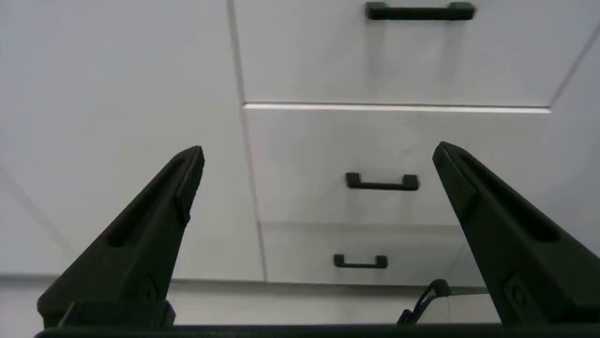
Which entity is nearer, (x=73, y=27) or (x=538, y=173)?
(x=73, y=27)

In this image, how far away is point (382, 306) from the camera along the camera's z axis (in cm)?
66.7

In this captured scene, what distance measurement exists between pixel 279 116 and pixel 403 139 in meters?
0.162

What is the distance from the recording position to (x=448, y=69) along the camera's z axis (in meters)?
0.345

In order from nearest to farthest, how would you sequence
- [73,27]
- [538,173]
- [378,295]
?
[73,27] < [538,173] < [378,295]

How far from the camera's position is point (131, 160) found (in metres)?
0.428

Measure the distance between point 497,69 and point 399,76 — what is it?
0.110m

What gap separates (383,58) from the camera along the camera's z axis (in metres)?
0.338

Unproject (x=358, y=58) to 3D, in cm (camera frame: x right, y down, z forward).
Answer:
(6.4, -12.8, 33.8)

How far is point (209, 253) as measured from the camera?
0.562 metres

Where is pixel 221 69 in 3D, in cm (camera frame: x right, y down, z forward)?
(-8.9, -11.9, 34.5)

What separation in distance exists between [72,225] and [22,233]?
9.9 centimetres

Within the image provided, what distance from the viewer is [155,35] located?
323 millimetres

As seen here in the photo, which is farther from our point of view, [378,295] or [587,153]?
[378,295]

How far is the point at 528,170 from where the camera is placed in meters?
0.436

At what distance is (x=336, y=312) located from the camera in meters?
0.659

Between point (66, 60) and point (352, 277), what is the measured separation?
1.870ft

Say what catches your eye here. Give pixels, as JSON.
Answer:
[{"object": "top handle", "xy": [419, 11]}]
